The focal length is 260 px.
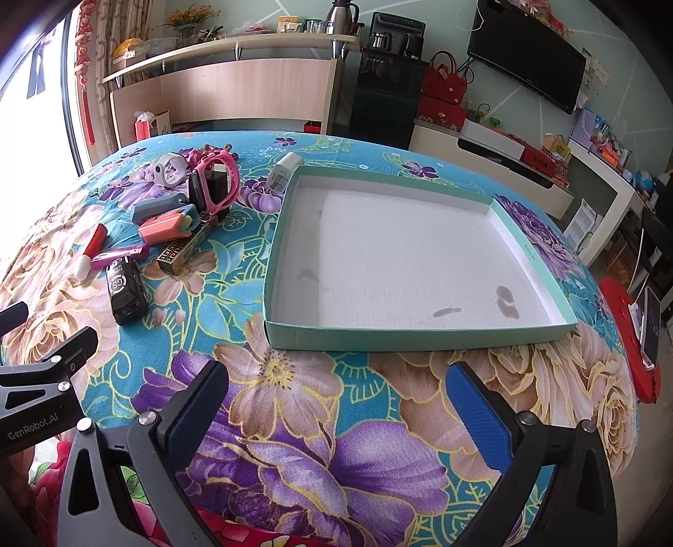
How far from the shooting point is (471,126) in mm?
1106

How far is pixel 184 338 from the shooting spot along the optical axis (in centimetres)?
16.1

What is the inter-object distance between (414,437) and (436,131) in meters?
1.445

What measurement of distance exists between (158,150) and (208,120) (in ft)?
4.700

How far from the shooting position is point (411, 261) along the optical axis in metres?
0.242

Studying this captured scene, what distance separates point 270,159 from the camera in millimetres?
365

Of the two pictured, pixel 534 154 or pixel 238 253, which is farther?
pixel 534 154

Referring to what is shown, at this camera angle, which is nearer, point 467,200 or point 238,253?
point 238,253

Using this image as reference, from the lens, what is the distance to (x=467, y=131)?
3.755ft

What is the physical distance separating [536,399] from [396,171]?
14.87 inches

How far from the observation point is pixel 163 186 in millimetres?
299

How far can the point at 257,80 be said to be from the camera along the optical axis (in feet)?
3.550

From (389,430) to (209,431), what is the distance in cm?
11.0

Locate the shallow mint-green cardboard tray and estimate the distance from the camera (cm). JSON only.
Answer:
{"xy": [421, 339], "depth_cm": 16.5}

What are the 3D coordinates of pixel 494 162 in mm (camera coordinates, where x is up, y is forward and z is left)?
(751, 1174, -938)

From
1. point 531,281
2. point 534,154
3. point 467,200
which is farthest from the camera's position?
point 534,154

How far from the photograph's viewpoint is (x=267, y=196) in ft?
0.998

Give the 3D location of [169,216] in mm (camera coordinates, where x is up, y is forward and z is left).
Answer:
(70, 202, 158)
